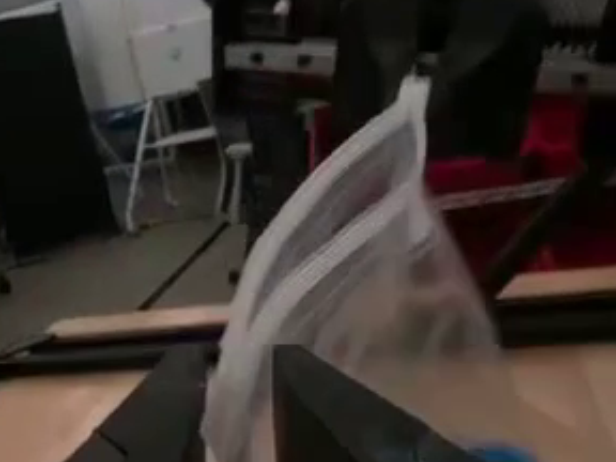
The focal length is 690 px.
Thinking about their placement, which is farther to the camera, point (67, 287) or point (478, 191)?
point (67, 287)

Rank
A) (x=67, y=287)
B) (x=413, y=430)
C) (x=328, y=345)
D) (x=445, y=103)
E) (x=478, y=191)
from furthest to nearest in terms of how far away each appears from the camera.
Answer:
(x=67, y=287), (x=478, y=191), (x=445, y=103), (x=328, y=345), (x=413, y=430)

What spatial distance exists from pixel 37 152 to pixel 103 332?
3.946 meters

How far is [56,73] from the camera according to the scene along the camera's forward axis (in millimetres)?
4479

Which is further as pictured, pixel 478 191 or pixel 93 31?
pixel 93 31

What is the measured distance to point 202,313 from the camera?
2.760ft

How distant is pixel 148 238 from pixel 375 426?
4676 mm

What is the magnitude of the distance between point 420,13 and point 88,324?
69.7 centimetres

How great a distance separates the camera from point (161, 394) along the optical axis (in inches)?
3.22

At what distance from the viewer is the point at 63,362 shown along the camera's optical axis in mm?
739

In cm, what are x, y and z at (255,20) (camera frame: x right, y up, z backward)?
(-2.3, 8.8, -29.5)

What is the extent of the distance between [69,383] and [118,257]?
364.6 centimetres

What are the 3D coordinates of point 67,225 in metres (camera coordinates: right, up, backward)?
(-1.643, 0.040, -4.547)

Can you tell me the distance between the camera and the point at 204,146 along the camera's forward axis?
5.033 meters

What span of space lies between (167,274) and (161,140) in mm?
1572

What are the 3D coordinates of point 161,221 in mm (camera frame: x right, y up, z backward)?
(-1076, 72, -4981)

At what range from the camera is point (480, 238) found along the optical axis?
6.518ft

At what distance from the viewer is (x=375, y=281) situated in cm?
15.6

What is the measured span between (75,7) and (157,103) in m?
0.887

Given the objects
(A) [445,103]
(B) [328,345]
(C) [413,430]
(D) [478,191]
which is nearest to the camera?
(C) [413,430]

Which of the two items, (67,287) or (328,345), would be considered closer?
(328,345)

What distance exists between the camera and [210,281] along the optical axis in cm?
346.8

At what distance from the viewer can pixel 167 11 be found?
471.8 centimetres
